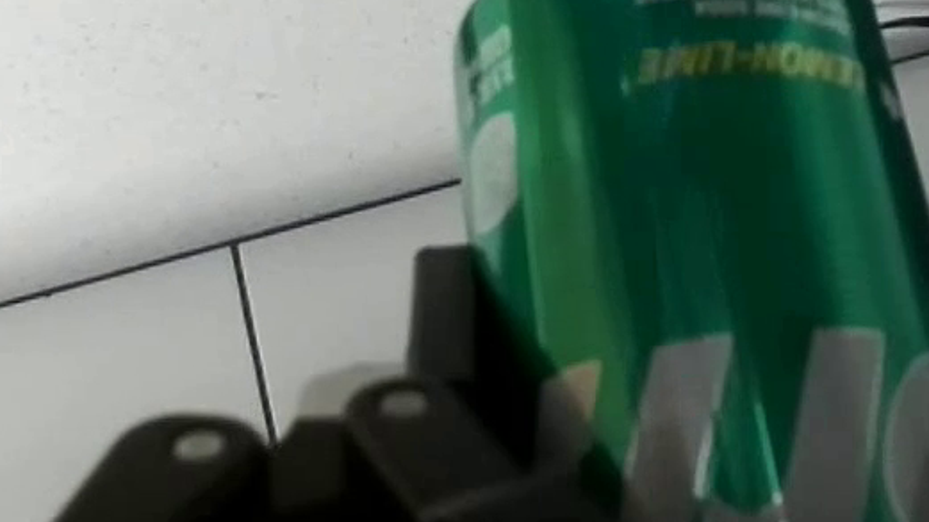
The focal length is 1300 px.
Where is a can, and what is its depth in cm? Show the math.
Pixel: (703, 118)
Opposite edges: (512, 325), (928, 211)
Span in pixels = sqrt((928 - 512)**2 + (325 - 211)**2) = 431 px
Real span ~ 4.8 cm
Distance = focal length * real span / span in pixels = 1300 * 4.8 / 431 = 14.5 cm
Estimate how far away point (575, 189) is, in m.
0.142
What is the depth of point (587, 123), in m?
0.144
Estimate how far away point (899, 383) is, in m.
0.128
